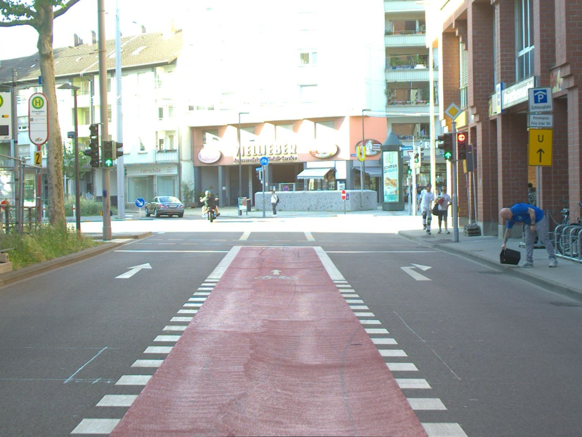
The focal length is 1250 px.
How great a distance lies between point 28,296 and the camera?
1768 centimetres

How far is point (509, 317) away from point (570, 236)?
1006cm

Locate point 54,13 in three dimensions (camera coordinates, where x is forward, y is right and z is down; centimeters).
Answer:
(3494, -665, -571)

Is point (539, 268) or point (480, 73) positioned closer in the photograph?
point (539, 268)

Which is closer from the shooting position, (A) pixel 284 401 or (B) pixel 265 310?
(A) pixel 284 401

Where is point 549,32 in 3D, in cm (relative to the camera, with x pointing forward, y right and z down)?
(3097, 644, -458)

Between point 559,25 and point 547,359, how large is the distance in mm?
20427

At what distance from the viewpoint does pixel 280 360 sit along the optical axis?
37.2 ft

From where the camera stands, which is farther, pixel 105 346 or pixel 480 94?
pixel 480 94

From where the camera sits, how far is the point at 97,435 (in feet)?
25.7

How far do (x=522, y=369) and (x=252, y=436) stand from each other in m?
3.90

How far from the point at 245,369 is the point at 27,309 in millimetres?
5805

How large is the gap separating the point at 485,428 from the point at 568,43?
2087cm

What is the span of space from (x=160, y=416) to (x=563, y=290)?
12906 mm

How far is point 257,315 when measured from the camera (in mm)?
15626

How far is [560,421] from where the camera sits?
8.59 metres

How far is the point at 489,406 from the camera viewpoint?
29.9 ft

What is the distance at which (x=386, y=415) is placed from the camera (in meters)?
8.75

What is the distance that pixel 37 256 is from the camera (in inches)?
969

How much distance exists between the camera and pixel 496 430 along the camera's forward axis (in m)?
8.16

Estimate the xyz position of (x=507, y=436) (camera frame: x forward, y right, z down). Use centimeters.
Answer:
(792, 138, 137)

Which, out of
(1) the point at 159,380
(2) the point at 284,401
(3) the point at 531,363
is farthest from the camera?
(3) the point at 531,363

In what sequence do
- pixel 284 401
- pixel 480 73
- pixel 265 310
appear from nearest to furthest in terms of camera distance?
pixel 284 401 → pixel 265 310 → pixel 480 73
